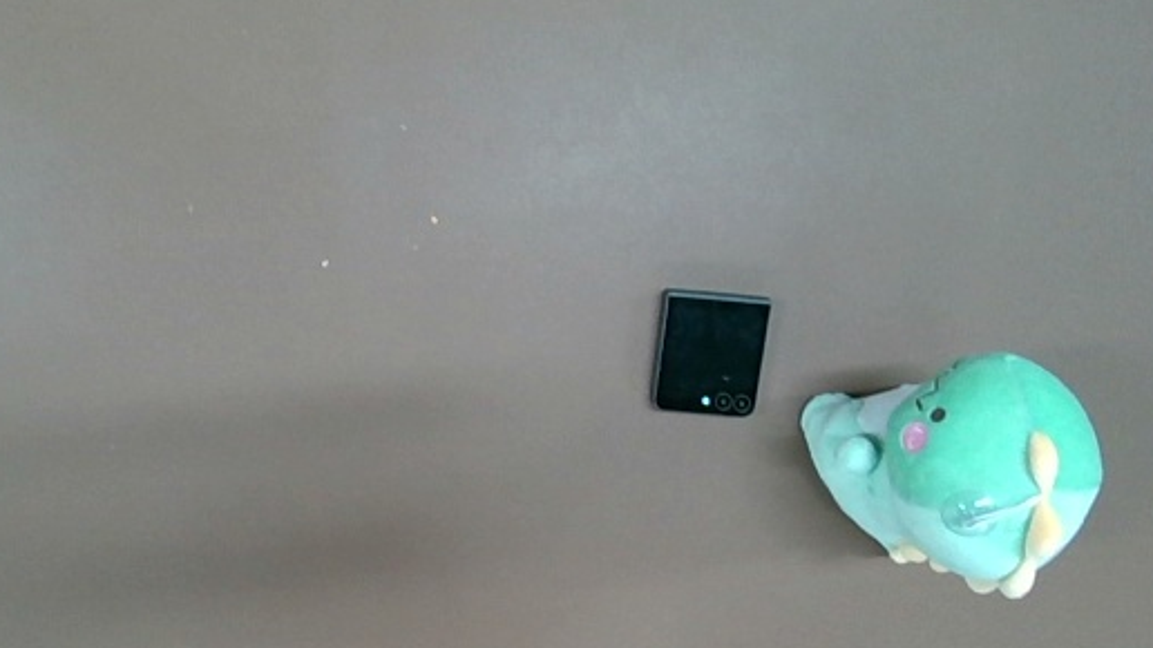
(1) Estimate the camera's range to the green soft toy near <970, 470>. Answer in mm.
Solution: The depth is 448 millimeters.
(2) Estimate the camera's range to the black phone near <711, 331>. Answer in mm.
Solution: The depth is 592 millimeters.
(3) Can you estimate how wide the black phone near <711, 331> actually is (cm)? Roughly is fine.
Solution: Maybe 7 centimeters.
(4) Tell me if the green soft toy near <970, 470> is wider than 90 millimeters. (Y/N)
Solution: Y
